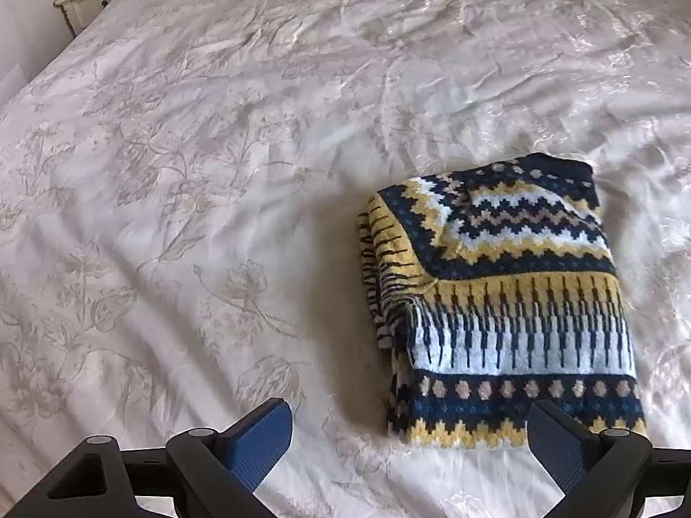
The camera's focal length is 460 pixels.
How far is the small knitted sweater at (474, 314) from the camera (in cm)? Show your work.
Physical span ≈ 19.2 cm
Edges: (376, 332), (620, 289)
Span in pixels = √((620 − 376)² + (332 − 289)²) = 248 px
Distance from the camera = focal length × physical span / span in pixels = 460 × 19.2 / 248 = 35.6 cm
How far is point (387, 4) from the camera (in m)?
0.650
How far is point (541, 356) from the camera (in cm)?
31.6
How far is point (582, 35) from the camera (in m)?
0.617
